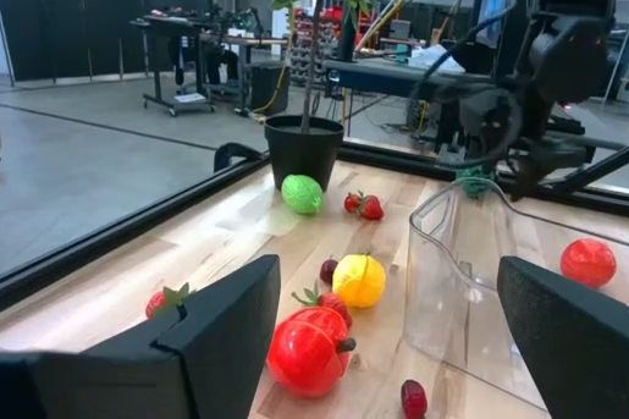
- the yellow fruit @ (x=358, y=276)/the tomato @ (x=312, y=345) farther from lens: yellow fruit
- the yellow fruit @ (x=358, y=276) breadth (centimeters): 4.9
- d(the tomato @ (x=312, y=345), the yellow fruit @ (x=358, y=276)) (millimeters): 112
